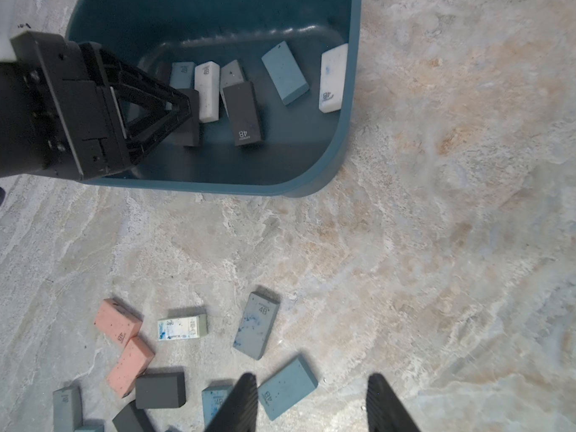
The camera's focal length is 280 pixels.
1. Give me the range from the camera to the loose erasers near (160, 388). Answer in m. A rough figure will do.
0.25 m
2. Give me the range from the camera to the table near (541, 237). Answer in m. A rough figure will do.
0.17 m
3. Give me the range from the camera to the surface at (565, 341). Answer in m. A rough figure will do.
0.16 m
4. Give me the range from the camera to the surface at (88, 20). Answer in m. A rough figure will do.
0.26 m
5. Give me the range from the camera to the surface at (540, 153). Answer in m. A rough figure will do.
0.18 m
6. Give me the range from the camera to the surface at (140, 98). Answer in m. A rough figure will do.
0.22 m
